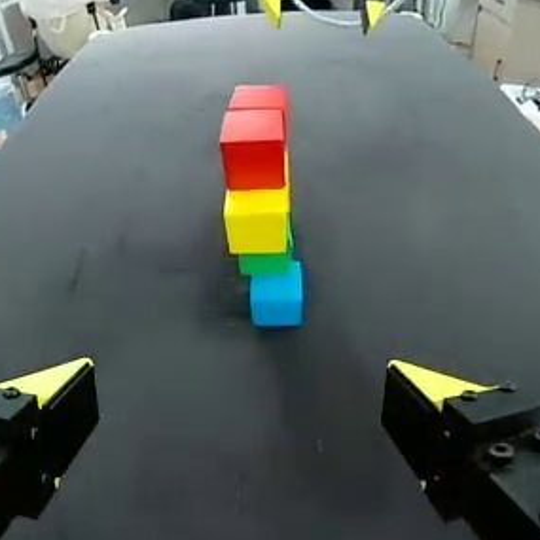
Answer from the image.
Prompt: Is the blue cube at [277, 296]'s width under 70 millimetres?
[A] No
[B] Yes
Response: B

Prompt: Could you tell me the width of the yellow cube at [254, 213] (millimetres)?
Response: 30 millimetres

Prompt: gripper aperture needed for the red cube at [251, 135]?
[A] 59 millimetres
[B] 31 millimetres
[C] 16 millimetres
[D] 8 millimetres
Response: B

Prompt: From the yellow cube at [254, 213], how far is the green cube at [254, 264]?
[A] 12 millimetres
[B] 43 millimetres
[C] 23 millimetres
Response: B

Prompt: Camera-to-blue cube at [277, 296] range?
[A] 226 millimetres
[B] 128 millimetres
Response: A

